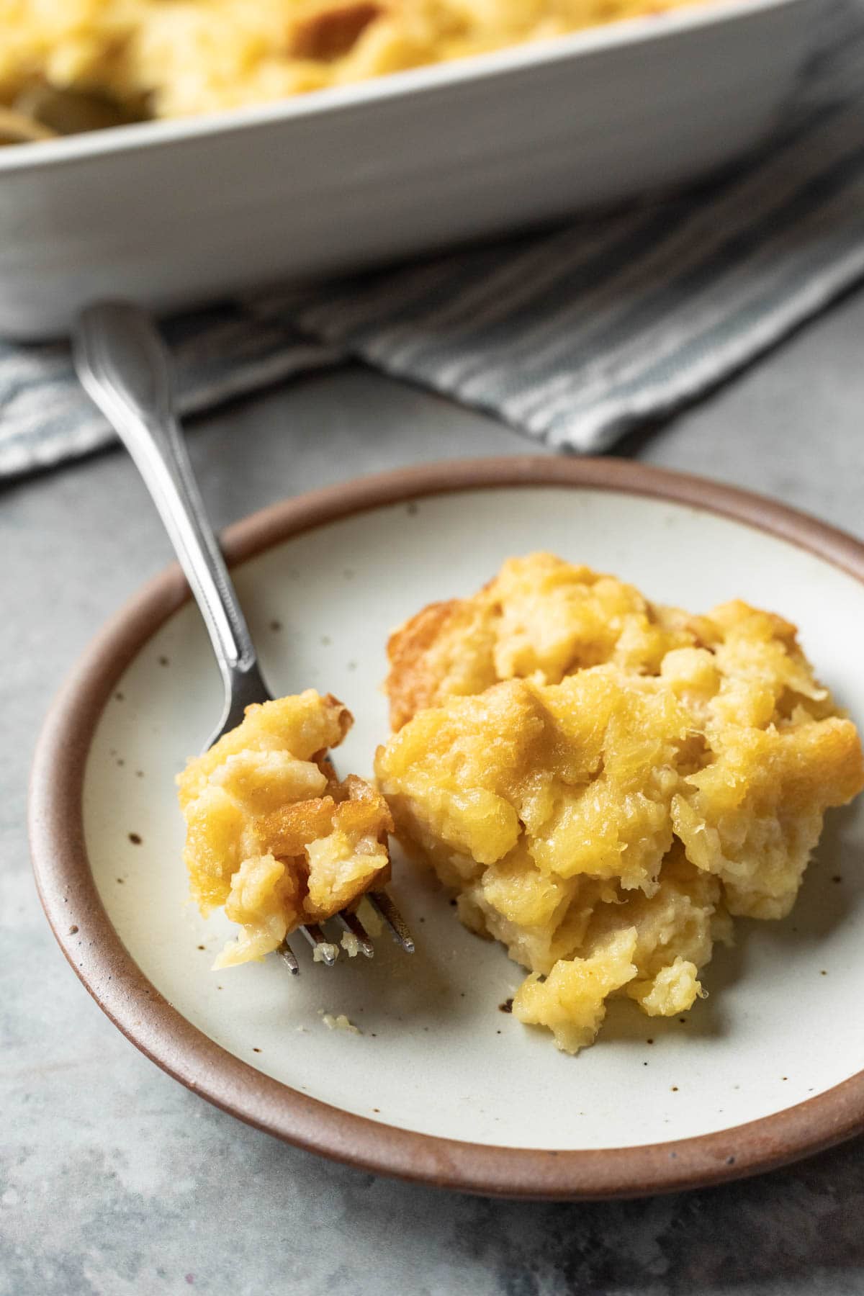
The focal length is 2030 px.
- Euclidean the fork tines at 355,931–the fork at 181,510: 4.6in
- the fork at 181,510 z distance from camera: 17.3in
